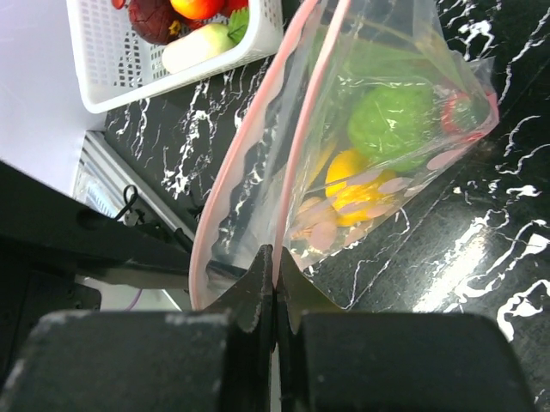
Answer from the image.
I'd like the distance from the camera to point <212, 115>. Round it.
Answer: 0.50 m
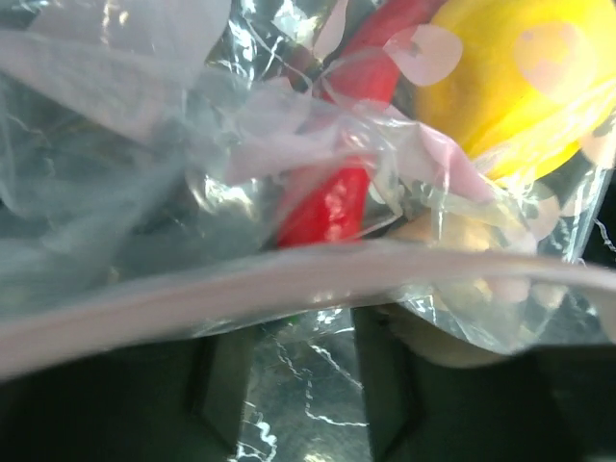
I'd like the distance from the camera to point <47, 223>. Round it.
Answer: 0.12 m
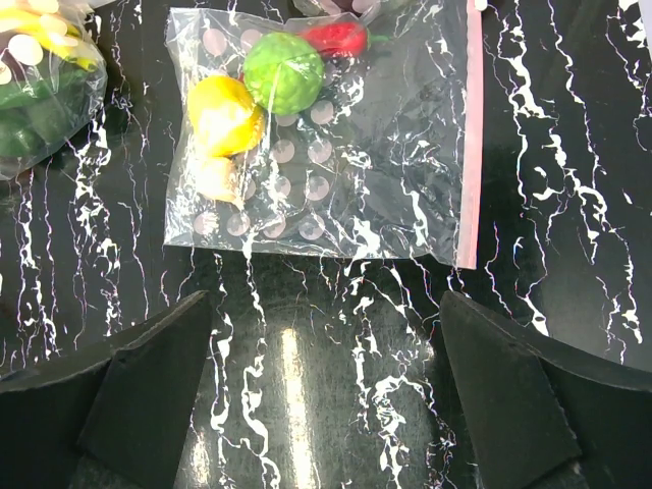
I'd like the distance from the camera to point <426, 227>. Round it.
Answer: 0.37 m
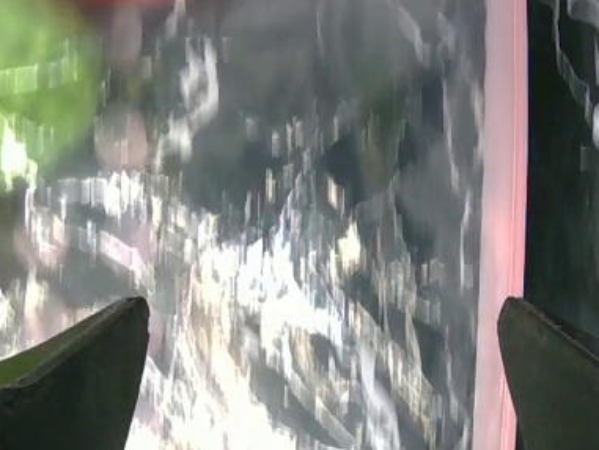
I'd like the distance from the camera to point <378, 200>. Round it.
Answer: 0.23 m
